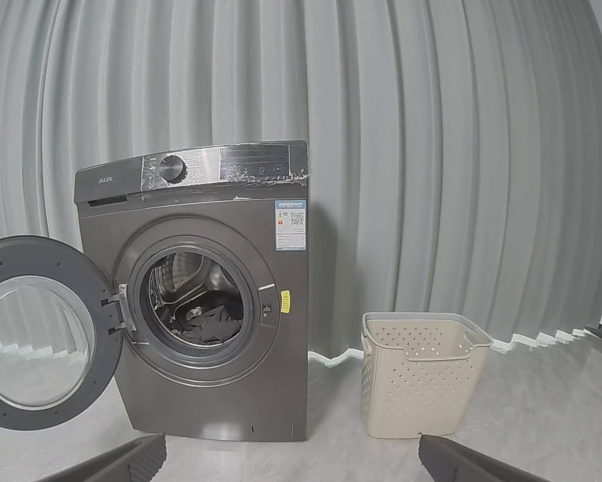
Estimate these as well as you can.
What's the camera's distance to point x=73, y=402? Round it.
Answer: roughly 0.44 m
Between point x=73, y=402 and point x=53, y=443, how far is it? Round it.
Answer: roughly 0.42 m
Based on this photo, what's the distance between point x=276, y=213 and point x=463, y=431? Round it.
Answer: roughly 0.92 m
